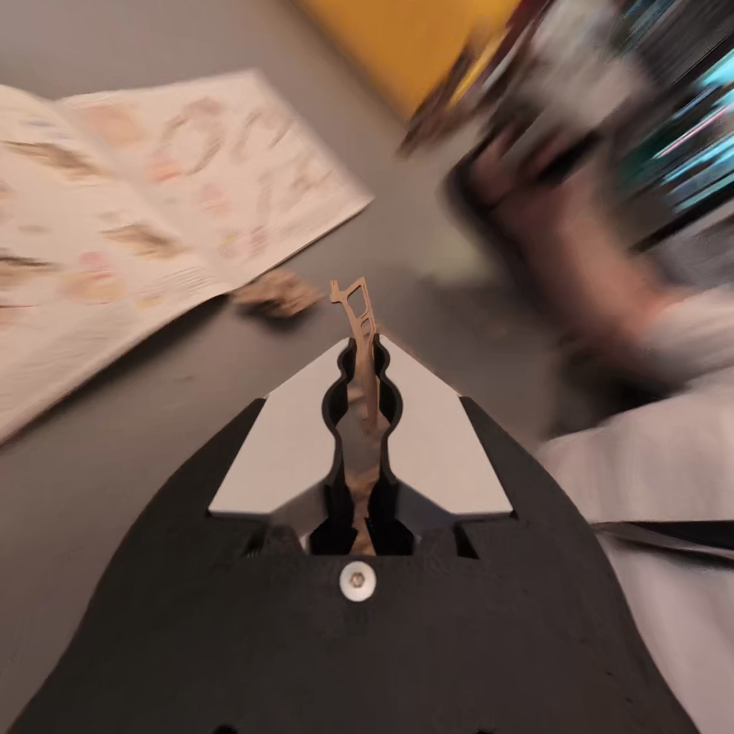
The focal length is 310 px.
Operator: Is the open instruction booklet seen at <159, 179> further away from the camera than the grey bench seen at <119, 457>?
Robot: yep
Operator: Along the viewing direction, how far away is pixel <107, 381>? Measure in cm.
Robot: Somewhere near 14.7 cm.
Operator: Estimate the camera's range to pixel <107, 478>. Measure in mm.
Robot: About 136 mm.
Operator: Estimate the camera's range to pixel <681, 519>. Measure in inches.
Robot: Approximately 8.8 in.
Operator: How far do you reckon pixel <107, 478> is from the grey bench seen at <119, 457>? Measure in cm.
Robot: That's roughly 1.0 cm.
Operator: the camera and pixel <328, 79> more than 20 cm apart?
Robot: yep
